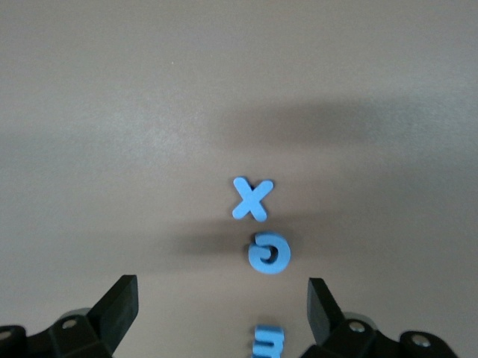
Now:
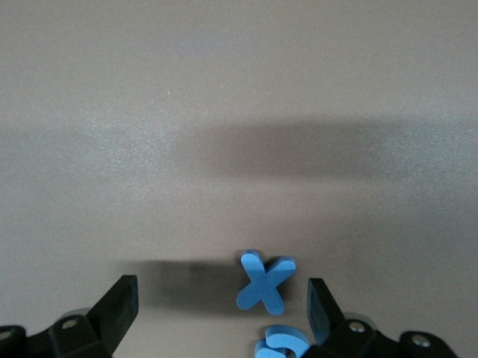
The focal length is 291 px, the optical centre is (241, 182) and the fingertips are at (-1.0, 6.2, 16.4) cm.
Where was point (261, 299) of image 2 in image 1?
[250, 210]
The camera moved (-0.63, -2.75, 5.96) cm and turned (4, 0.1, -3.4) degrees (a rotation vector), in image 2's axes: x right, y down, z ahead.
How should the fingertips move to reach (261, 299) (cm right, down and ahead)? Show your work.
Match in image 1: (250, 210)
Lens distortion: small
With the camera's turn undone = (250, 210) rotated by (-4, -0.1, 3.4) degrees = (247, 231)
Shift in y = 231 - 299 = -68 px
Pixels from centre = 231 - 182 = 49 px
Depth = (focal length * move down - pixels from centre * move ahead) / shift = (291 * (-2.75) - 49 * 5.96) / (-68) = (-800.25 - 292.04) / (-68) = -1092.29 / (-68) = 16.1 cm
Right of the camera = (x - centre x) * depth / focal length = (261 - 241) * 16.1 / 291 = 1.1 cm
Down from the camera = (y - centre y) * depth / focal length = (299 - 182) * 16.1 / 291 = 6.5 cm
Offset = (right, down, depth) - fingertips = (1.1, 6.5, 16.1) - (-1.0, 6.2, 16.4) = (2.1, 0.3, -0.3) cm
Would the fingertips close on that exact spot? maybe
